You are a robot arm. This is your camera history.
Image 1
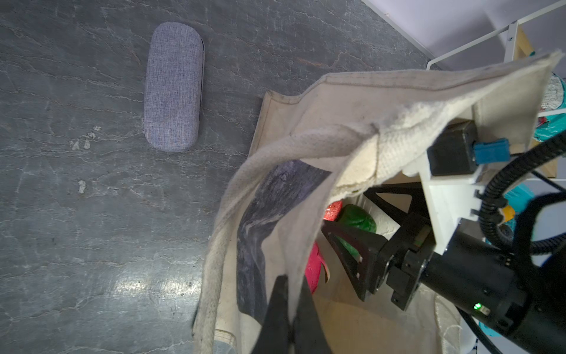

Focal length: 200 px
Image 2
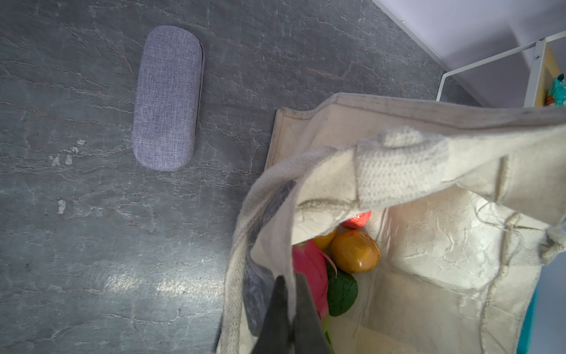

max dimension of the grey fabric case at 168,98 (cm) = 15.9
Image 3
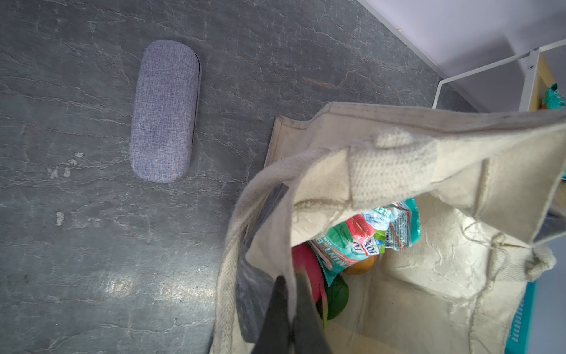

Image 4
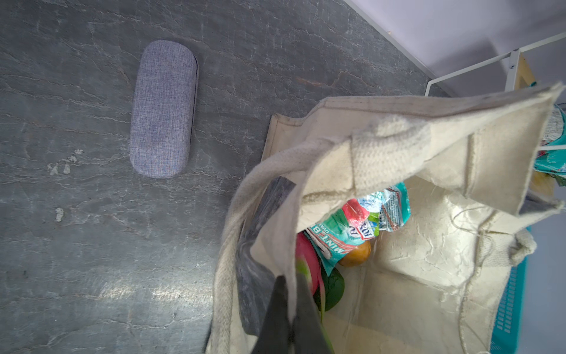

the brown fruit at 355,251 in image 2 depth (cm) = 26.0
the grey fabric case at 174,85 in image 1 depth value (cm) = 25.2
